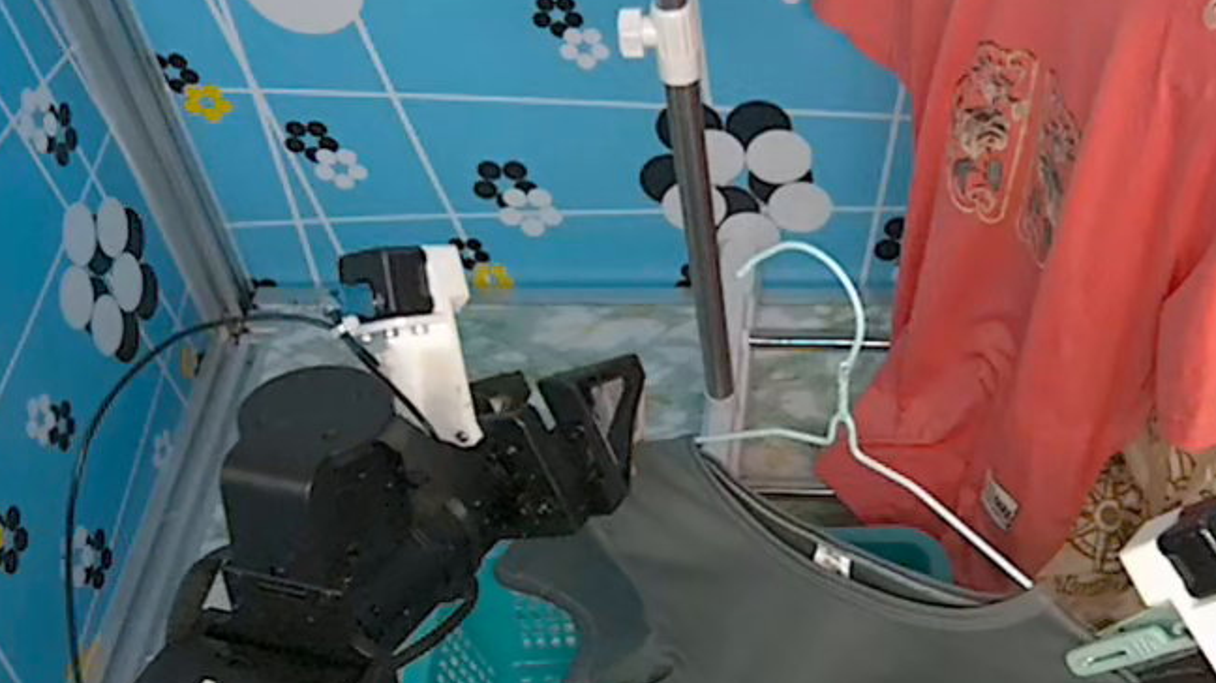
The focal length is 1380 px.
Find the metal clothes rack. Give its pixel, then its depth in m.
(665, 36), 0.826 m
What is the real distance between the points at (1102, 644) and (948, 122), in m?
0.43
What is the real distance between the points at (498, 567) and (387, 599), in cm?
36.0
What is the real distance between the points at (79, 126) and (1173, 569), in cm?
87.9
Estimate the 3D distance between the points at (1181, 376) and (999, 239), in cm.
22.3
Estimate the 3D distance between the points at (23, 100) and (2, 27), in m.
0.05
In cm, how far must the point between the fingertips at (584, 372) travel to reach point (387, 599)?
18.8
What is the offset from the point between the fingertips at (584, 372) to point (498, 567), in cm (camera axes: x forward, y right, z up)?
20.6, -9.0, -12.2
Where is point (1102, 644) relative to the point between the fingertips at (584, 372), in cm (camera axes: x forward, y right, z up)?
-9.5, 24.5, -12.4
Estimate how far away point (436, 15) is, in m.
1.05
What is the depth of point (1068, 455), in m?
0.91
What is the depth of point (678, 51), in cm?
83.4
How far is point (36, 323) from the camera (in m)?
0.98
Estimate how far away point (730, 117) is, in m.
1.14
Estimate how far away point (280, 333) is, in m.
1.22
